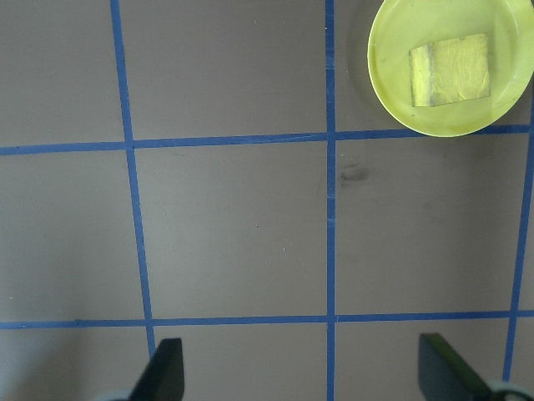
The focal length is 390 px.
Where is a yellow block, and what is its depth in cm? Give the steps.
Position in the image: (450, 70)
Opposite edges: (445, 40), (455, 102)
Apparent size = sqrt((455 - 445)^2 + (102 - 40)^2) = 63 px
Physical size: about 6.2 cm
Distance = focal length * physical size / apparent size = 390 * 6.2 / 63 = 38.4 cm
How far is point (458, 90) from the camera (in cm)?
38.5
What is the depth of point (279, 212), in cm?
48.3
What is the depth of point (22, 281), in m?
0.515
